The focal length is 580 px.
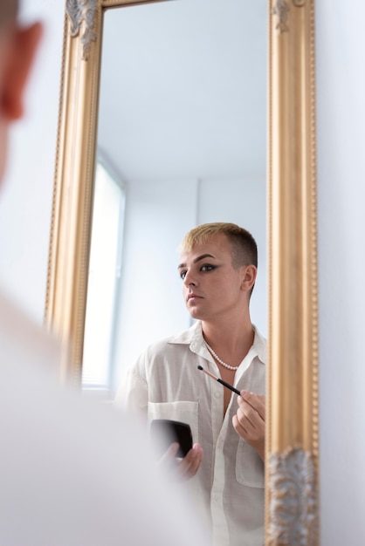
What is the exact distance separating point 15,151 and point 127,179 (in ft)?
1.16

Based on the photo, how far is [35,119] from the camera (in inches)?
58.5

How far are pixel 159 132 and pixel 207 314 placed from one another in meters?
0.43

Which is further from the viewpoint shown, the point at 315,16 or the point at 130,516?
the point at 315,16

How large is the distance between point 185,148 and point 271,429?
2.04ft

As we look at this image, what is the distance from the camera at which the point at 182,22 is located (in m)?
1.32

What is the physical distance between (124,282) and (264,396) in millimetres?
388

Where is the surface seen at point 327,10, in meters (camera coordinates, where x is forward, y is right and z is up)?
(1.24, 0.31, 0.56)

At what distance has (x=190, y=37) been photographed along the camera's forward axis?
1307mm

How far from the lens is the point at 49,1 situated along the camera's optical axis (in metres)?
1.54

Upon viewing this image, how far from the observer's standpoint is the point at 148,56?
133 cm

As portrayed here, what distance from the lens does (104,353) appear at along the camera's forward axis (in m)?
1.26

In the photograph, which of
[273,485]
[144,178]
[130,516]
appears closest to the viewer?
[130,516]

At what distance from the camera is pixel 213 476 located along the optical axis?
1.15 m

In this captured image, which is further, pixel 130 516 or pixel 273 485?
pixel 273 485

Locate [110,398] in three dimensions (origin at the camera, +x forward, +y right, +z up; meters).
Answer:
(1.16, -0.14, -0.25)

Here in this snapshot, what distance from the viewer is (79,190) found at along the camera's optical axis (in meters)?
1.35

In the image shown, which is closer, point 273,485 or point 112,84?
point 273,485

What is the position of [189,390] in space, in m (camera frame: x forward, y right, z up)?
(1.19, 0.02, -0.24)

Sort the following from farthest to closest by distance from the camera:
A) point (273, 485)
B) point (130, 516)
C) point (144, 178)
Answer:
point (144, 178), point (273, 485), point (130, 516)

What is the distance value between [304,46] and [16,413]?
1.16 m

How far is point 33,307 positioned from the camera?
4.54 feet

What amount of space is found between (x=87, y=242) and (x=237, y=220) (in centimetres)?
36
